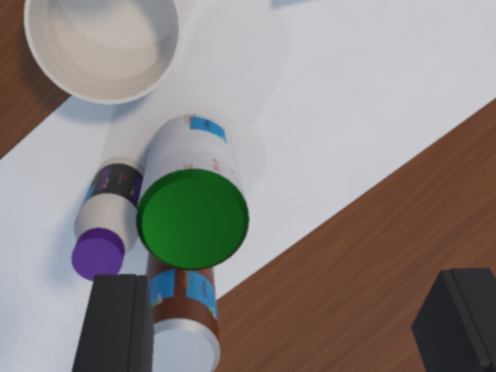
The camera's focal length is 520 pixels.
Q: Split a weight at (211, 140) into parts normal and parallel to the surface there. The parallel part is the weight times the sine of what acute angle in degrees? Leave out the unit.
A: 90
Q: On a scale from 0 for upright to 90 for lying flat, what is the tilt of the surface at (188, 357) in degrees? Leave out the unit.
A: 90
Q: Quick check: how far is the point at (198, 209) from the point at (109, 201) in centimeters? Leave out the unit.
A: 6.9
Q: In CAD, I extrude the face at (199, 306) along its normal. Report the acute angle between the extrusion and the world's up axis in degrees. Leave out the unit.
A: 90
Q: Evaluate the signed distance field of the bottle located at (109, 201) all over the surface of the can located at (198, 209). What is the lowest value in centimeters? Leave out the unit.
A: 0.7
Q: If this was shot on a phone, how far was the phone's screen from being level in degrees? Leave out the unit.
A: 24
